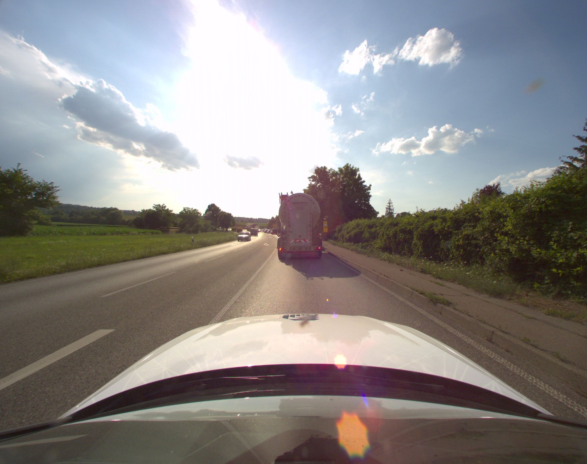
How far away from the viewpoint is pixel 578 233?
4.10 meters

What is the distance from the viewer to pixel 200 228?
75.7 metres

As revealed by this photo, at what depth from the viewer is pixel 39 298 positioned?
16.5ft

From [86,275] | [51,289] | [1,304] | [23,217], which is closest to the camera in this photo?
[1,304]

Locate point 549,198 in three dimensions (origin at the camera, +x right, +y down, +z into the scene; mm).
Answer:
(5432, -686, 4745)

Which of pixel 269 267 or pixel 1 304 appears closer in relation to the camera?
pixel 1 304

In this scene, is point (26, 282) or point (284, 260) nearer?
point (26, 282)

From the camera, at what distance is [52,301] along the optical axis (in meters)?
4.92

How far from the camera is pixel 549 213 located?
15.5ft

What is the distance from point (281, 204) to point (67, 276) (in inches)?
360

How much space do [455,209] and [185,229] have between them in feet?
234

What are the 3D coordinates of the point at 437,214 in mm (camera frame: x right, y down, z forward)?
(6201, -723, 9758)

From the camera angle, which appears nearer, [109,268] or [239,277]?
[239,277]

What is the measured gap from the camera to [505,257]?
548cm

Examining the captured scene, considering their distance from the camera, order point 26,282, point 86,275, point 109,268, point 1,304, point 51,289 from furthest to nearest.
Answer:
point 109,268 > point 86,275 > point 26,282 > point 51,289 > point 1,304

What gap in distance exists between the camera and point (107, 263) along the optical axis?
34.1ft

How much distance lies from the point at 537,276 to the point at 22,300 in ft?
38.0

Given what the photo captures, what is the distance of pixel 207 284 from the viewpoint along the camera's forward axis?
6.48 metres

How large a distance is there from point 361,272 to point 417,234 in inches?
136

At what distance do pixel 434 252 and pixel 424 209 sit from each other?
10.7 ft

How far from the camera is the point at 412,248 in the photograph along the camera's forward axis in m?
10.1

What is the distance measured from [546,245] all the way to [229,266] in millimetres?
9824

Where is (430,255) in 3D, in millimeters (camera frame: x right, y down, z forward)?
(5341, 990, 8805)
